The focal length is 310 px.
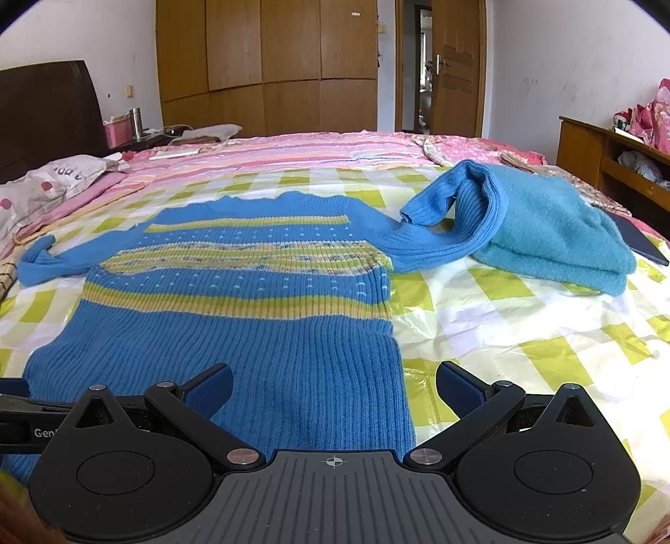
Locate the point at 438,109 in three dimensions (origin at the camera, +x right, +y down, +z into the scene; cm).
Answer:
(84.8, -149.9, 217.2)

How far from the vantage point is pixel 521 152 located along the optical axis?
38.02 inches

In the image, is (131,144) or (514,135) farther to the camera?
(514,135)

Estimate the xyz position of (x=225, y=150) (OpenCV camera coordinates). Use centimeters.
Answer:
(-38.7, -48.7, 96.1)

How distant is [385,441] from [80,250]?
1.541 feet

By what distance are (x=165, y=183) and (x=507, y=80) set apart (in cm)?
295.5

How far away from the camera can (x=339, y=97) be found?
6.524ft

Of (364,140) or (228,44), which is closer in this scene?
(364,140)

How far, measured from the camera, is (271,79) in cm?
185.6

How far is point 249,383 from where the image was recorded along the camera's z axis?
189 mm

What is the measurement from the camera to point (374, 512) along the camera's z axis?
4.1 centimetres

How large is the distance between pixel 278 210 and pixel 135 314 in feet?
0.77

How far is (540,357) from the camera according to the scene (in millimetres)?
202

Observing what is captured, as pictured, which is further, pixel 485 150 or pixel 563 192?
pixel 485 150

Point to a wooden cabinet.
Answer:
(607, 155)

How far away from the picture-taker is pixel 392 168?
64.0 cm

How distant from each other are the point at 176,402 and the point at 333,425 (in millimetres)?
111

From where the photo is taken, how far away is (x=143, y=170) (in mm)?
882

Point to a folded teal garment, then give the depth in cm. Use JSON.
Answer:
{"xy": [556, 238], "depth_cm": 26.5}
